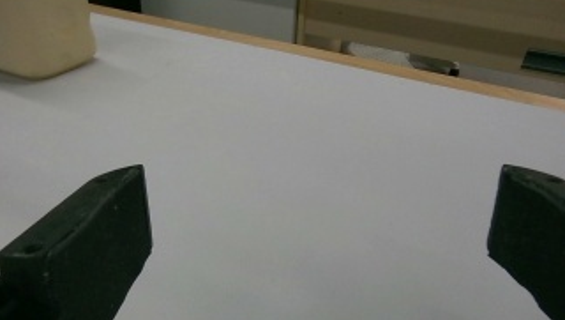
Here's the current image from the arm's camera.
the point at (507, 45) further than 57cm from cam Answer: Yes.
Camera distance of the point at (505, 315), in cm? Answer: 16.7
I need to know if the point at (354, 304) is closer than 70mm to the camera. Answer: No.
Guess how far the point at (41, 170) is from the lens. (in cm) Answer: 23.6
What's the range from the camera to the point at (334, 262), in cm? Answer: 18.8
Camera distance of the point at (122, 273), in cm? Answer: 8.1
